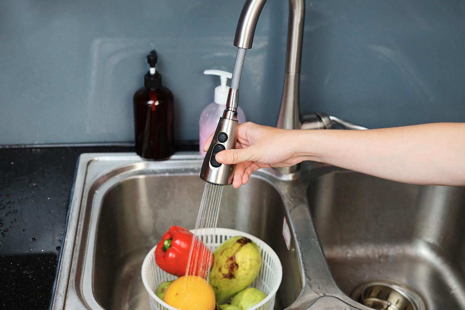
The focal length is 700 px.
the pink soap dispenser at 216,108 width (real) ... 0.08 m
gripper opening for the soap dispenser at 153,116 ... 0.07 m
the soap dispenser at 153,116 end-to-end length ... 0.20 m
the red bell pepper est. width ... 0.07 m
